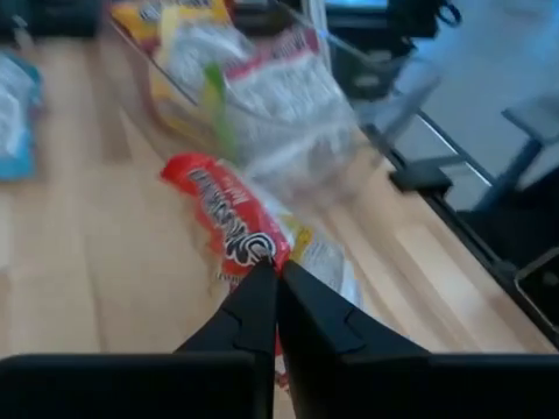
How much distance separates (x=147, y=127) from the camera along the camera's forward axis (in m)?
0.33

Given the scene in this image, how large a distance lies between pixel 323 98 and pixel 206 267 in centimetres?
14.9

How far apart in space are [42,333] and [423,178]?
12.54 inches

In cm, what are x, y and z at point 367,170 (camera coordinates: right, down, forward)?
(6.9, -3.1, 30.6)

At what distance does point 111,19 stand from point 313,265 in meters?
0.29

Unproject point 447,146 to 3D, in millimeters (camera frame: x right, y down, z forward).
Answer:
(908, -344, 2135)

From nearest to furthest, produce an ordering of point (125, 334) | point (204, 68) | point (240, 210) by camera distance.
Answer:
point (240, 210), point (125, 334), point (204, 68)

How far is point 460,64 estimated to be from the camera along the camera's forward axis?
290.7 centimetres

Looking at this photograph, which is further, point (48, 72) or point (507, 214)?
point (507, 214)

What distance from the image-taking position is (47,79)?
0.34m

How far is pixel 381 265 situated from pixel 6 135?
10.90 inches

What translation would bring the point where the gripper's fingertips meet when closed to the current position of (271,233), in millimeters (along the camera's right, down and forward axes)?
(-2, -13, 5)

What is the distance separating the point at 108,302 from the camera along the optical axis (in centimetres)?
21.2

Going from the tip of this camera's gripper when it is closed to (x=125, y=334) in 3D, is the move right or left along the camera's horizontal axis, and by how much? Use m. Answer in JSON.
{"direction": "left", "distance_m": 0.085}

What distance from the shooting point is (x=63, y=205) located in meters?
0.25

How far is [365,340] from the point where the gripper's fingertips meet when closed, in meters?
0.05

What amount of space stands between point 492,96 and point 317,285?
301.5 centimetres

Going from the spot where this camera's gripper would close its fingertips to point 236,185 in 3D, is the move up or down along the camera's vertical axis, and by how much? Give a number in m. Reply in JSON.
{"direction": "up", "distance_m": 0.029}

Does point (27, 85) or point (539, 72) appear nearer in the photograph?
point (27, 85)

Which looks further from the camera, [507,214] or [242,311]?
[507,214]

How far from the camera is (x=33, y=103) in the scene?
0.923 feet

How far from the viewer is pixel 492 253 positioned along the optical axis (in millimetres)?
319

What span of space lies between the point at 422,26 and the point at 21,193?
0.61 metres

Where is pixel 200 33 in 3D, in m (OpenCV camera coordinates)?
(-0.061, -0.136, 0.287)

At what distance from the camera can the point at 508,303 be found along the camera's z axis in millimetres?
285

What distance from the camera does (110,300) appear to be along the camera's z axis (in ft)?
0.69

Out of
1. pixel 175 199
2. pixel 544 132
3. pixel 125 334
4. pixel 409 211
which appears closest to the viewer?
pixel 125 334
